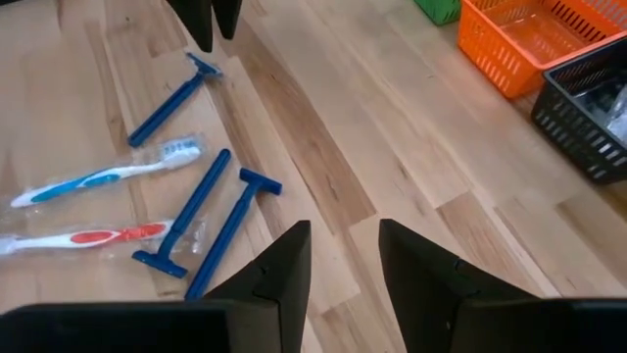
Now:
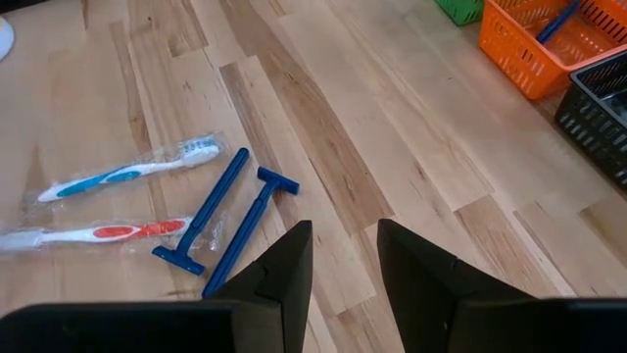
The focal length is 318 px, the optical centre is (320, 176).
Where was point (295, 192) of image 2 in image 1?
[278, 192]
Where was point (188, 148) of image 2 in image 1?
[168, 150]
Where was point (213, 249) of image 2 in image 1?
[195, 252]
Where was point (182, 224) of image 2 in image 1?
[163, 227]
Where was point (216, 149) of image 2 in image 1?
[197, 151]
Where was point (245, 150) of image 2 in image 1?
[227, 151]
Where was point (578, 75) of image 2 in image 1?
[551, 74]
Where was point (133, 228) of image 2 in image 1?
[112, 233]
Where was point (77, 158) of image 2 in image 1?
[53, 162]
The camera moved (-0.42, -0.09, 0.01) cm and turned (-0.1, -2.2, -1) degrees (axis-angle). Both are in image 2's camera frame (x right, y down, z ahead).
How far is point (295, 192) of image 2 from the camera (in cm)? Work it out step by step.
In image 1: (278, 192)
Lens distortion: small
Corrected for the turn = (278, 192) rotated by (0.1, 2.2, 1) degrees = (290, 191)
Parallax in x = 290 - 295 = -5 px, too small to triangulate
Depth by eye ≈ 27.4 cm
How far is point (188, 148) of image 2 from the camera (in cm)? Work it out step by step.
In image 1: (168, 150)
Lens distortion: small
Corrected for the turn = (168, 150) rotated by (0.1, 2.2, 1) degrees = (183, 147)
Parallax in x = 183 - 188 = -5 px, too small to triangulate
Depth by eye ≈ 28.9 cm
